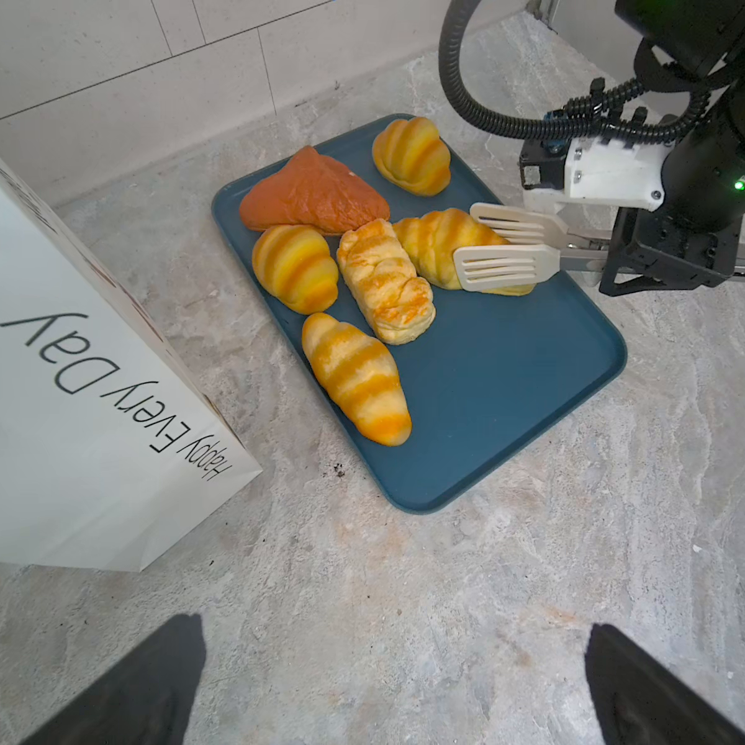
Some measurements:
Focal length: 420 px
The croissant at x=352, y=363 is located 27 cm from the end effector's fingertips.
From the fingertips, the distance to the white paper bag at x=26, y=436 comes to 16 cm.
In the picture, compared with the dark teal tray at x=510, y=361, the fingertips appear lower.
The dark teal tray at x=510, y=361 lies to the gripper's right.
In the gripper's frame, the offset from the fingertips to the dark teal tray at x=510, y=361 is 11 cm to the right, 6 cm down and 31 cm forward.
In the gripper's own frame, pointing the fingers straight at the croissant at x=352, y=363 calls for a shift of 3 cm to the left and 5 cm down.
